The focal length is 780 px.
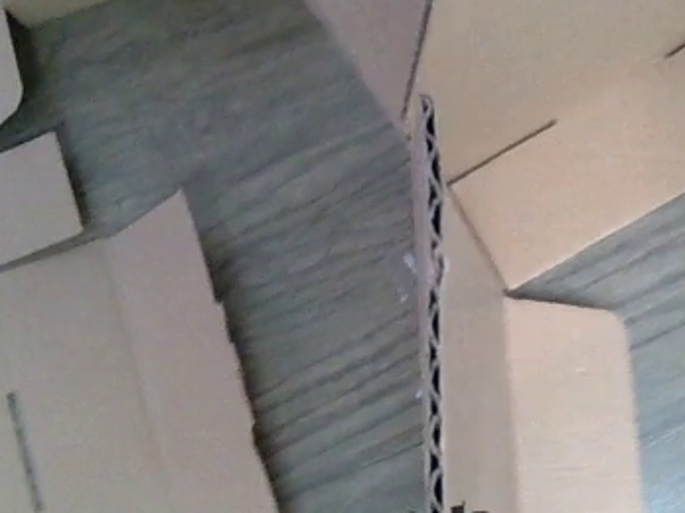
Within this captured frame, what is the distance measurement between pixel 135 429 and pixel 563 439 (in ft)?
0.675

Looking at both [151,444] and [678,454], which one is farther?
[151,444]

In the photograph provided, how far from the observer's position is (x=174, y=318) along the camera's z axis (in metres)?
0.383

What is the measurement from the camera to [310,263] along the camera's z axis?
0.393m

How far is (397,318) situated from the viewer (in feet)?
1.250

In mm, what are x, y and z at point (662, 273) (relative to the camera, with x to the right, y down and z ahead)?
(158, 8, 367)

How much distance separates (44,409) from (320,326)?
0.140 m

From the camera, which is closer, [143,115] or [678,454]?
[678,454]

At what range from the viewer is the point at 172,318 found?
38.3cm

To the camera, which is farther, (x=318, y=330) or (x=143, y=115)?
(x=143, y=115)

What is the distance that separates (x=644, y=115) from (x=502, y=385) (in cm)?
15.6

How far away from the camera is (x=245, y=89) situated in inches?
16.50

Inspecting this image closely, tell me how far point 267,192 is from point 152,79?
90 millimetres

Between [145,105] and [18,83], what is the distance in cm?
6.1

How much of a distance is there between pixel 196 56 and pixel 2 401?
0.660 ft

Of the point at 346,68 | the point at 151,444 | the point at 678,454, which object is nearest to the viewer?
the point at 678,454

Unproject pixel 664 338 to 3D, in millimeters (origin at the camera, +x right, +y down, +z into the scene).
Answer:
(156, 40, 360)

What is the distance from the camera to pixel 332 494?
0.367 meters

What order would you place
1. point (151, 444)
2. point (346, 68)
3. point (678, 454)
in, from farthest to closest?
point (346, 68), point (151, 444), point (678, 454)

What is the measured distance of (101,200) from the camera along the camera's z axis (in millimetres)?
416

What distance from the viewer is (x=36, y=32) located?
443 mm

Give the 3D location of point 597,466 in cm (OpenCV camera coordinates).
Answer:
(12.0, 9.9, 35.1)

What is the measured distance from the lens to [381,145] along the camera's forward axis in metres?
0.402
